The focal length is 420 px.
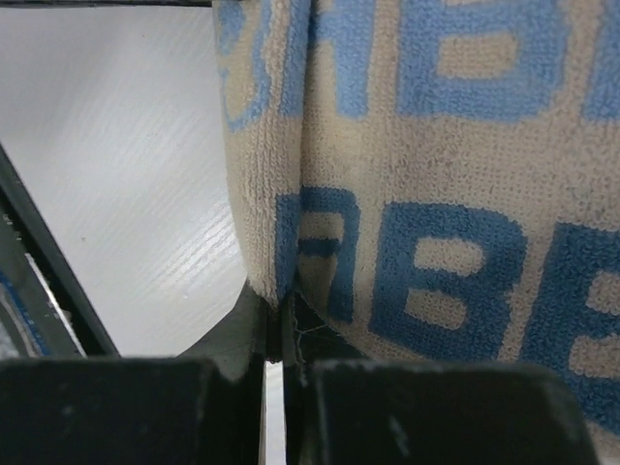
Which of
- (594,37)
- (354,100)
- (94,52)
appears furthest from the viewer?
(94,52)

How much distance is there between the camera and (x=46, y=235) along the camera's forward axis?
26.1 cm

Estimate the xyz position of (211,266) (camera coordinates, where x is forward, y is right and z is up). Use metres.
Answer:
(0.179, -0.043, -0.015)

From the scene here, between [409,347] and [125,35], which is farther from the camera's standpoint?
[125,35]

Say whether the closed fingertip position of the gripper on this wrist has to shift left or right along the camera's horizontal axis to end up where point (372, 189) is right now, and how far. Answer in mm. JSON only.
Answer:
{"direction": "right", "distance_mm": 30}

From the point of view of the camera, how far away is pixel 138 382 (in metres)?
0.03

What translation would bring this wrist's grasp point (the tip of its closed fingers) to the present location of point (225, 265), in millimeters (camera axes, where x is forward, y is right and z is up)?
(25, -23, 3)

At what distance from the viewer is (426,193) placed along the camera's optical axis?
11.5cm

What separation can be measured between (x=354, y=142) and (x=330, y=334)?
0.06 m

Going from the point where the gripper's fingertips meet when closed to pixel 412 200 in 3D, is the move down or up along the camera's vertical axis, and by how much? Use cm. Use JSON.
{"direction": "up", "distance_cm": 2.6}

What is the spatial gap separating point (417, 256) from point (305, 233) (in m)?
0.04

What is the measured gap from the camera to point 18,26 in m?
0.21

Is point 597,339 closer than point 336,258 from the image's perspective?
Yes

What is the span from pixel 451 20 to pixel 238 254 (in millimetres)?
108

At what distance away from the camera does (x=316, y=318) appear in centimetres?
10.1

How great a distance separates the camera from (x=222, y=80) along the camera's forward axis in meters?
0.13

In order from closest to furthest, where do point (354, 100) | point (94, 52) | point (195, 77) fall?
point (354, 100)
point (195, 77)
point (94, 52)

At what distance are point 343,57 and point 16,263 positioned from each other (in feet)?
0.98

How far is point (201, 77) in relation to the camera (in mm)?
152

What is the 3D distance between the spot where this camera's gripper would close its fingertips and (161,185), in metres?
0.07

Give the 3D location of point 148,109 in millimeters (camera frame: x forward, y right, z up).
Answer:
(173, -68, 52)

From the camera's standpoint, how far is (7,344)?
354mm

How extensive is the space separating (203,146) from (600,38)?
4.88 inches

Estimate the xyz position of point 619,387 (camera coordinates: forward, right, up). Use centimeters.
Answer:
(10.1, 7.1, -3.6)

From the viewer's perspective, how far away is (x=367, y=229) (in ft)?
0.41

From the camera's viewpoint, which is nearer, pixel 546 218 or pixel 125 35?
pixel 546 218
